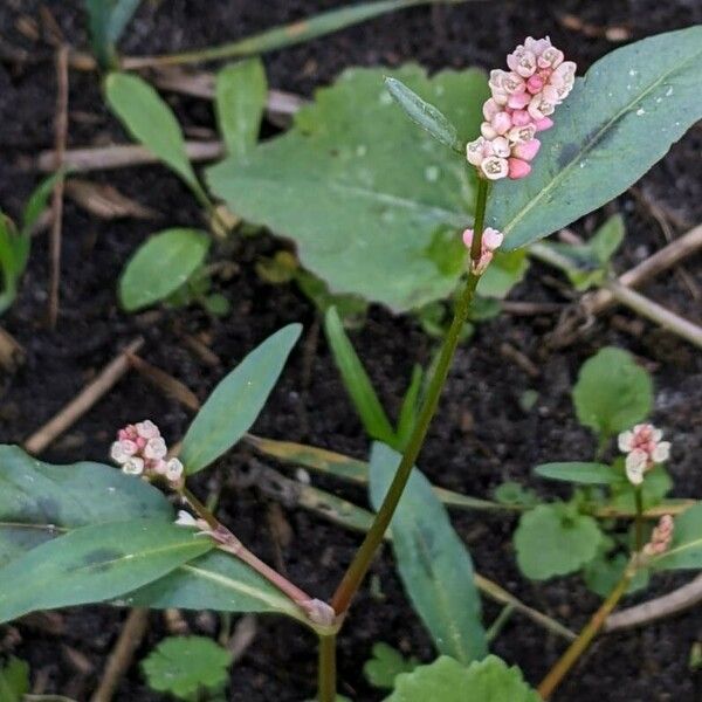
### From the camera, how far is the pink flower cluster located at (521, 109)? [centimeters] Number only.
23.0

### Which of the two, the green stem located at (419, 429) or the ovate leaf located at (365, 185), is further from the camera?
ovate leaf

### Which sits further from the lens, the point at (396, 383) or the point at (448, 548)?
point at (396, 383)

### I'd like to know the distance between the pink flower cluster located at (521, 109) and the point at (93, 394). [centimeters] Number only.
14.9

